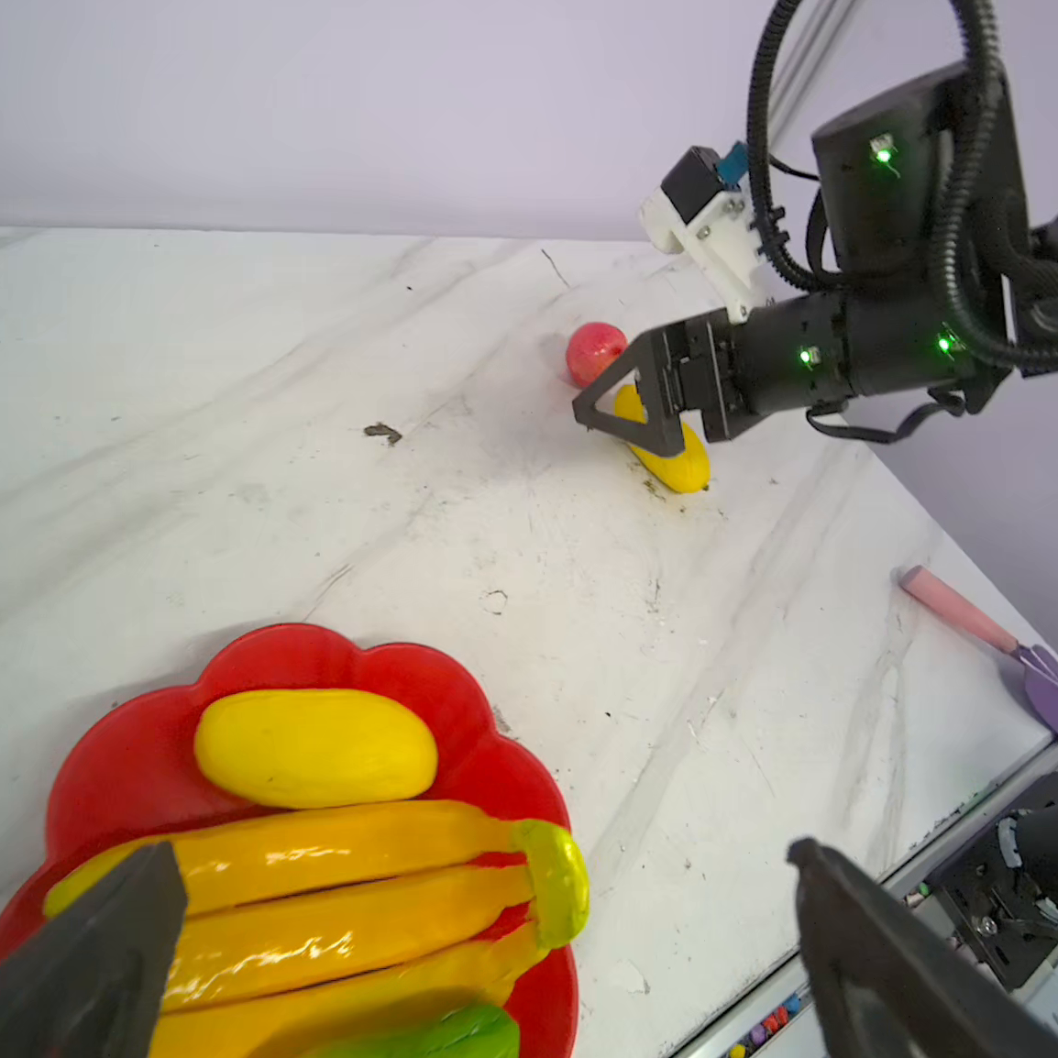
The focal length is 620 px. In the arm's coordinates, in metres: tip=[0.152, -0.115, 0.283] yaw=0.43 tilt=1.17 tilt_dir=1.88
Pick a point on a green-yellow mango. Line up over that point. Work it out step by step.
Green-yellow mango: pixel (418, 1052)
Where the gripper would land: (339, 1013)
Error right in the image ≈ 0.028 m
Error up in the image ≈ -0.013 m
Image right, in the arm's axes = (cos(yaw), sin(yaw)) = (cos(0.43), sin(0.43)) = (0.909, 0.417)
Image up, in the arm's axes = (-sin(yaw), cos(yaw)) = (-0.417, 0.909)
Move = error right * image right + error up * image up = 0.028 * (0.909, 0.417) + (-0.013) * (-0.417, 0.909) = (0.031, 0.000) m
New position = tip + move = (0.152, -0.115) + (0.031, 0.000) = (0.183, -0.115) m
Distance to move = sqrt(0.031^2 + 0.000^2) = 0.031 m
Lined up before moving (within 0.02 m)? 0.031 >= 0.02, so no
